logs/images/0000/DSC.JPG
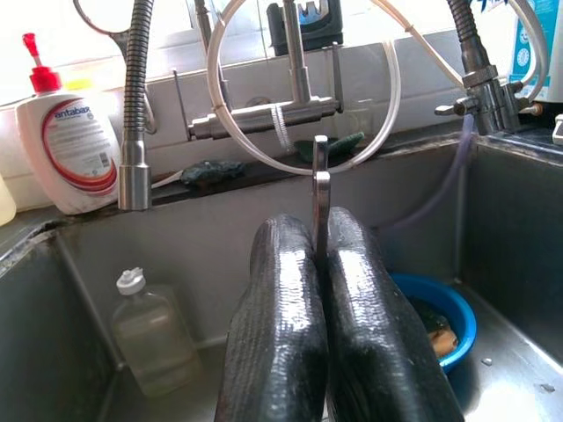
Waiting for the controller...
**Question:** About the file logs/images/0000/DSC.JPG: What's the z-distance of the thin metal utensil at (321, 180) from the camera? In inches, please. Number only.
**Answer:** 2.8

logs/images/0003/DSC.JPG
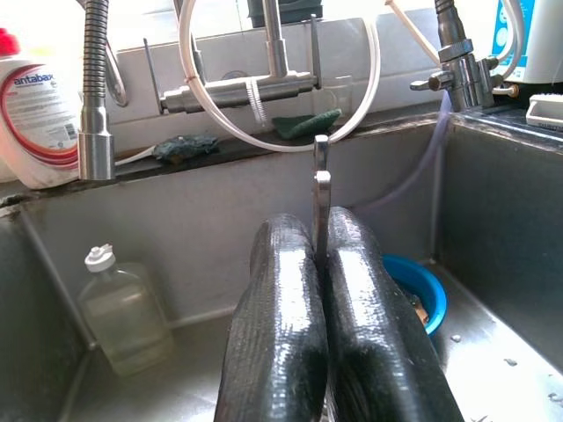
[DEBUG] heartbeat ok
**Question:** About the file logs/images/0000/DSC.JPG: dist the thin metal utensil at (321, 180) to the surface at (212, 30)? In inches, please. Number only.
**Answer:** 14.2

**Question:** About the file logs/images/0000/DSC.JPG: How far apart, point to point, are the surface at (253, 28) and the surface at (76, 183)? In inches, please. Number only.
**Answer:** 10.7

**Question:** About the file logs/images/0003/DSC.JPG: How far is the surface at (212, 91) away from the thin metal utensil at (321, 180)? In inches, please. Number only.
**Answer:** 13.7

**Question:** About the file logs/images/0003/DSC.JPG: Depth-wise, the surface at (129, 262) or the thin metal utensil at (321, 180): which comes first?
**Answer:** thin metal utensil at (321, 180)

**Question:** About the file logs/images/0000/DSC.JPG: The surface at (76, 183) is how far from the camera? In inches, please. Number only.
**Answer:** 15.1

